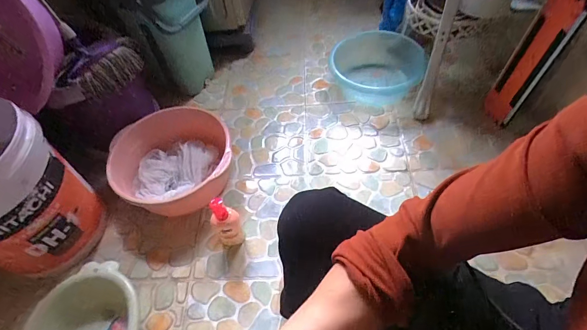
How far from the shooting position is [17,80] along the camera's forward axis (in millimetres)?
738

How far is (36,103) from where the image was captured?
0.761 m

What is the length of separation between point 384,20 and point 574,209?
1.034m

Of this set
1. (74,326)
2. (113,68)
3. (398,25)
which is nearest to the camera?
(74,326)

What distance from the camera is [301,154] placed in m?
1.009

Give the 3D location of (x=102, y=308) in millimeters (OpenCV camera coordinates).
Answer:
(-434, 326, 751)

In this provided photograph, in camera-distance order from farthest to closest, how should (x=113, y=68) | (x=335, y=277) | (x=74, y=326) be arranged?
(x=113, y=68) → (x=74, y=326) → (x=335, y=277)

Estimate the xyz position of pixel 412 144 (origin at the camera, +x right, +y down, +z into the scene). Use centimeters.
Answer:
(36.5, -6.4, 101.3)

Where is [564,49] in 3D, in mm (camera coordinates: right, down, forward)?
(662, -282, 807)

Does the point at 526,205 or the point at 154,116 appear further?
the point at 154,116

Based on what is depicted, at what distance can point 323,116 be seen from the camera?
1.097m

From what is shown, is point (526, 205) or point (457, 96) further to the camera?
point (457, 96)

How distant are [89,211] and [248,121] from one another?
512 mm

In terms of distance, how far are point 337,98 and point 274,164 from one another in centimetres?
33.9

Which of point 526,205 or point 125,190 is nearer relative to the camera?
point 526,205

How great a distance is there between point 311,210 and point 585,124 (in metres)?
0.288

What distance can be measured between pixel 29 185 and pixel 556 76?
1269 millimetres

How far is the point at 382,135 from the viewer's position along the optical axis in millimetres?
1035

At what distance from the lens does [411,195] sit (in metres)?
0.928

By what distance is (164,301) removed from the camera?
78.0cm

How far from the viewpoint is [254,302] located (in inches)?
30.36

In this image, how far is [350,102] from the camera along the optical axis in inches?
42.81

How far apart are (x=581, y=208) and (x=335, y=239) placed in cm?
28.3
